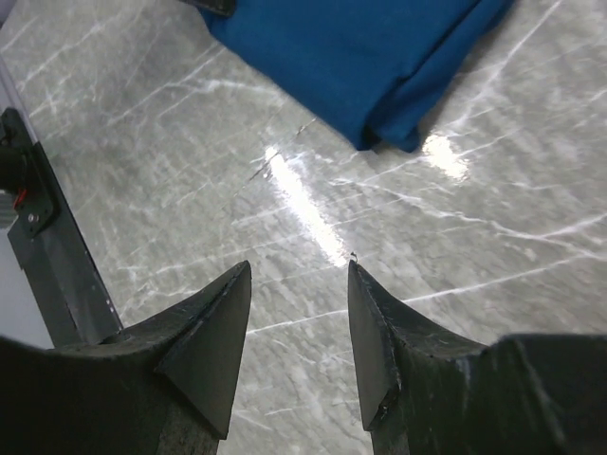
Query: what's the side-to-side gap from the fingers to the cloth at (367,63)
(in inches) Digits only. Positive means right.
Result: +1.8
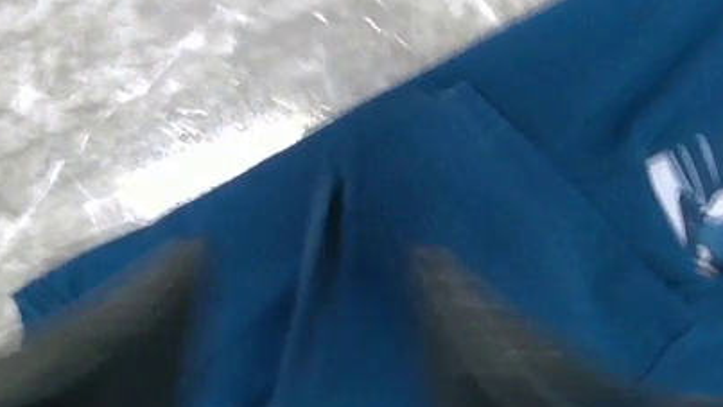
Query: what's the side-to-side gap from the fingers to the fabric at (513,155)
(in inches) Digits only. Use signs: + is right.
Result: +2.9
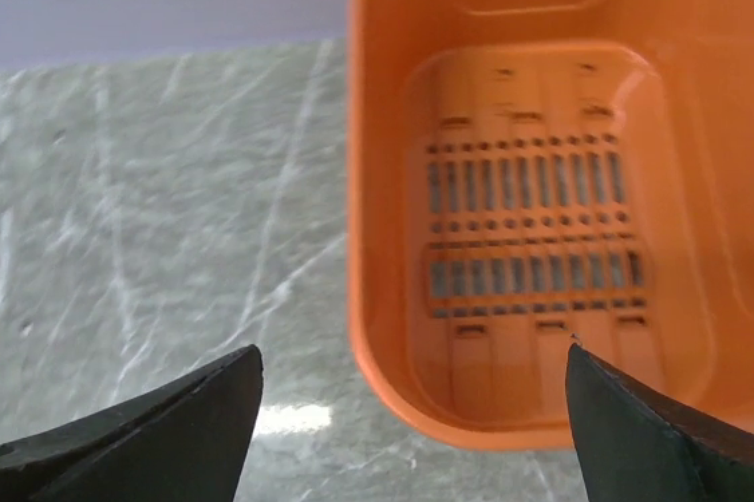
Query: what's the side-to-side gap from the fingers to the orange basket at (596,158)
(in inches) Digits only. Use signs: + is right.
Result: +5.9
